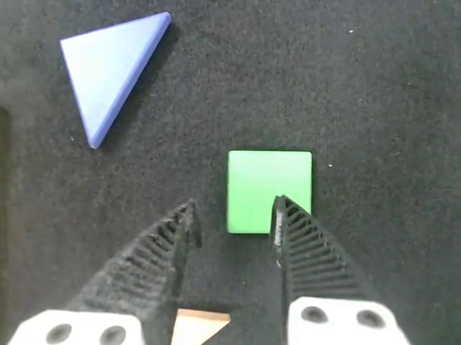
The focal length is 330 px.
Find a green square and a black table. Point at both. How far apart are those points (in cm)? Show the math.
Green square: pixel (269, 187), depth: about 14.0 cm
Black table: pixel (374, 71), depth: about 15.0 cm
Offset across the image: about 7.2 cm
Depth offset = 15.0 - 14.0 = 1.0 cm
Straight-line distance = sqrt(offset across the image^2 + depth offset^2) = sqrt(7.2^2 + 1.0^2) = 7.3 cm
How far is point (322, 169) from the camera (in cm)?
14.8
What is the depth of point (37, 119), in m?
0.148
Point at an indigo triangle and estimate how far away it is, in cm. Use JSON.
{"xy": [108, 65], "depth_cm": 14.1}
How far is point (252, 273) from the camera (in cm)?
14.6
